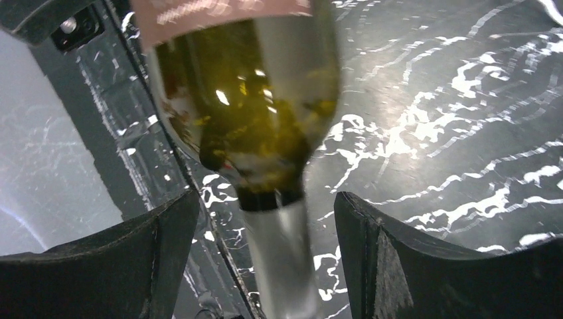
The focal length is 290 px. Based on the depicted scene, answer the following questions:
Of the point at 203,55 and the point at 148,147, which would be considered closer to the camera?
the point at 203,55

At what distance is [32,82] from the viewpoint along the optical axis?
37.5cm

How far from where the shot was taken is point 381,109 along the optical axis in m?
0.298

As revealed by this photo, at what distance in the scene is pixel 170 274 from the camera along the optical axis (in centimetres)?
11.0

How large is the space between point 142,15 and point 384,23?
25.3 centimetres

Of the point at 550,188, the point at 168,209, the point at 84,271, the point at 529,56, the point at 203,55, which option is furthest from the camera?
the point at 550,188

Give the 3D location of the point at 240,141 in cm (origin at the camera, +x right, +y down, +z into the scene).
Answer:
(-1.3, -0.7, 9.2)

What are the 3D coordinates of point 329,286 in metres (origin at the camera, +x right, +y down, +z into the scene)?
(0.061, 0.158, 0.364)

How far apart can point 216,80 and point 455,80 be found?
27.6 cm

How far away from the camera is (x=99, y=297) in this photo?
6.6 cm

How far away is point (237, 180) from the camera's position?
0.106 m

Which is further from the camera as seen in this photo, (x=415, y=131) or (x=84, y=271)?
(x=415, y=131)

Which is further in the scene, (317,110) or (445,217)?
(445,217)

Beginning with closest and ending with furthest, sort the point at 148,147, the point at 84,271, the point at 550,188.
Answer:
1. the point at 84,271
2. the point at 550,188
3. the point at 148,147

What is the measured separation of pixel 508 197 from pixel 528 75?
0.121 metres

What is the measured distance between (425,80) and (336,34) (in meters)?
0.099

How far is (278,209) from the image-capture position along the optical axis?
0.109 metres

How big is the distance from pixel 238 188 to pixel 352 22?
24.3cm

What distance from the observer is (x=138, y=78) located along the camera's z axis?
0.346 meters

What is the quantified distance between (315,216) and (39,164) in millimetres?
399

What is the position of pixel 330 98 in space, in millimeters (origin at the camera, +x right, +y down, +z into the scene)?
(17, -22, 99)

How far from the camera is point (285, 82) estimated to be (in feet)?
0.283

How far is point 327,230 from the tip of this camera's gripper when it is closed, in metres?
0.216

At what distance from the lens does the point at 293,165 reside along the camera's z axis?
10.3 cm

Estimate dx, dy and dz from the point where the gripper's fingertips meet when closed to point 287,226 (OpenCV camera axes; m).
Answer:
(0.010, 0.007, -0.038)

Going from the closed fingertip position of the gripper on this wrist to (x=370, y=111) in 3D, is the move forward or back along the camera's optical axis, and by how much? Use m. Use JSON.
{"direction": "forward", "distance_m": 0.151}

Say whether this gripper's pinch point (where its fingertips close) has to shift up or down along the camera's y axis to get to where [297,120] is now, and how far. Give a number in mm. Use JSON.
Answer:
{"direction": "up", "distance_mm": 31}
